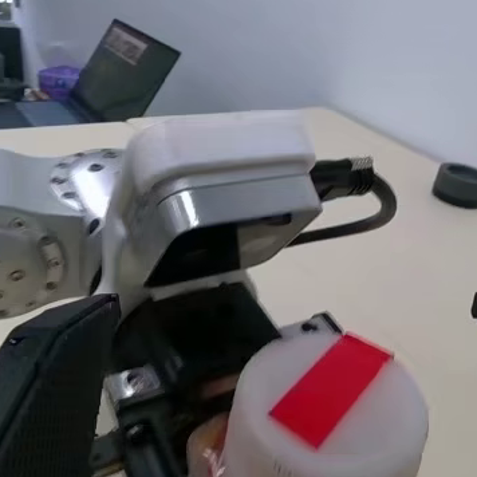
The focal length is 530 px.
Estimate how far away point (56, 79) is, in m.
0.999
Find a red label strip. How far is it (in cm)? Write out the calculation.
Position in the image: (326, 393)
Endpoints: (309, 368), (353, 404)
Size in pixels = √((353 − 309)² + (404 − 368)²) = 57 px
Actual size ≈ 1.2 cm
Distance from the camera = focal length × actual size ÷ size in pixels = 530 × 1.2 ÷ 57 = 11.2 cm
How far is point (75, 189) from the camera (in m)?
0.195
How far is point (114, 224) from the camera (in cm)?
14.1
